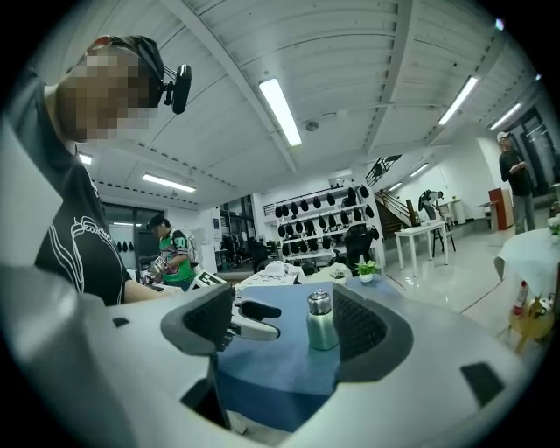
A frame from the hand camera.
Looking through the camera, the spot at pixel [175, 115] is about 120 cm away.
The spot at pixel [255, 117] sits 166 cm from the camera.
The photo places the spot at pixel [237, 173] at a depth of 312 cm.
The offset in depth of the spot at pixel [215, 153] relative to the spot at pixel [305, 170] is -109 cm.
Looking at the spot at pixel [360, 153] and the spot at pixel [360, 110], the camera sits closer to the spot at pixel [360, 110].
